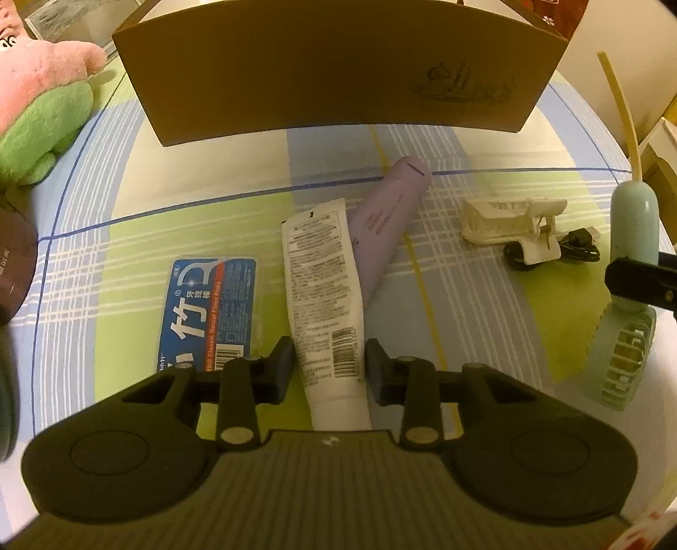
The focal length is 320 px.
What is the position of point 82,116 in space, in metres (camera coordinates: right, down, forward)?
(-0.266, -0.164, 0.229)

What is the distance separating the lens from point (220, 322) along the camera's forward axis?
14.3 centimetres

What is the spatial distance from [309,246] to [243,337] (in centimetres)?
6.0

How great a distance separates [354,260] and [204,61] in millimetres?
166

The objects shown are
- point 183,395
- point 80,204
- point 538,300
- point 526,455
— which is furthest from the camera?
point 80,204

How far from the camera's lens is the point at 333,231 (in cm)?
16.8

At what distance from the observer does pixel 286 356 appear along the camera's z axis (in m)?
0.124

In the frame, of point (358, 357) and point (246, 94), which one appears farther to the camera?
point (246, 94)

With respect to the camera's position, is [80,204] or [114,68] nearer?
[80,204]

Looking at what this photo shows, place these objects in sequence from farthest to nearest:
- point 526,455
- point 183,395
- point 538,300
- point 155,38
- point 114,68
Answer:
point 114,68 → point 538,300 → point 155,38 → point 183,395 → point 526,455

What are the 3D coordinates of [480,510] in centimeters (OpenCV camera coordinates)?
(2.6, 4.2, 3.8)

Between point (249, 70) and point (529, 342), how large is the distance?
26.3cm

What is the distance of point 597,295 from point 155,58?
1.226 feet

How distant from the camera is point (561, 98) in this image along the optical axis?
11.96 inches

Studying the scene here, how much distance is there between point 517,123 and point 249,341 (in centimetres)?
29.9

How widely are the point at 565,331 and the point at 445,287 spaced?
10.2 centimetres

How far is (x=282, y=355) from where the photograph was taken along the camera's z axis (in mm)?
121

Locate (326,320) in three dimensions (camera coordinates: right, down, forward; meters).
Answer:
(-0.002, 0.025, 0.152)

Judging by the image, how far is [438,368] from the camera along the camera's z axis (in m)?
0.169

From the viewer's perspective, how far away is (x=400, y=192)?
0.635 feet

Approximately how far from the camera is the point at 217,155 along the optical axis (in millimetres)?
229

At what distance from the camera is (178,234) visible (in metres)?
0.200

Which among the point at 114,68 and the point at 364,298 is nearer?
the point at 364,298
